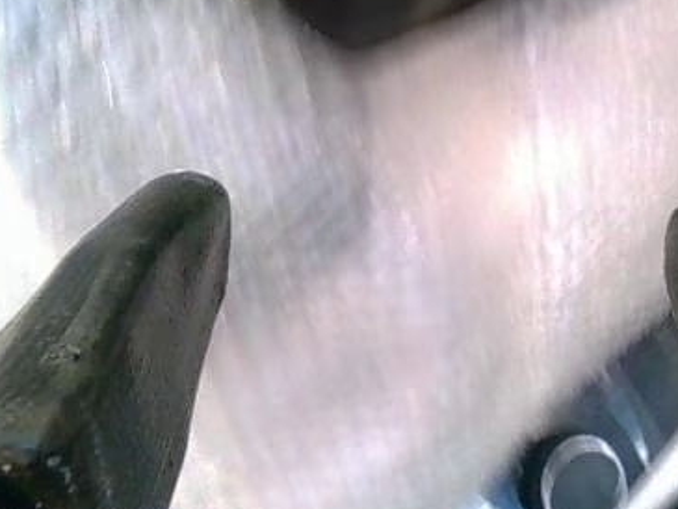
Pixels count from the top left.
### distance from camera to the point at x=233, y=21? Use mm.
158 mm, roughly.

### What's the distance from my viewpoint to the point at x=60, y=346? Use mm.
It's about 66 mm away.

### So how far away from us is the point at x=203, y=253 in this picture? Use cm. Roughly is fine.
That's 9 cm.

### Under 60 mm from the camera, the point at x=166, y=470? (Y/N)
N.

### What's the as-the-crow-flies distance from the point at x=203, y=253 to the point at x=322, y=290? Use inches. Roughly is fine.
Somewhere around 4 in.

